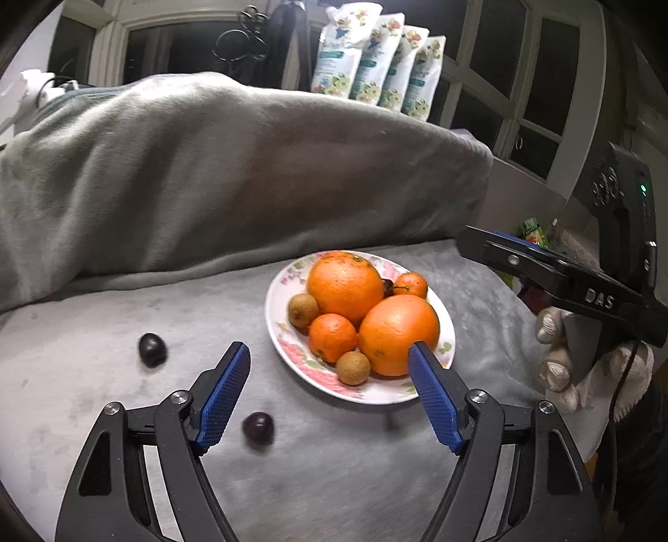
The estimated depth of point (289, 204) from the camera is 0.272 m.
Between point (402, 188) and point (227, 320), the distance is 0.275 m.
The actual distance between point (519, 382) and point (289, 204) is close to 0.328 m.
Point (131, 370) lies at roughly 0.159 m from the camera.
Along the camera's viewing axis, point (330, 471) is 0.140 m out.
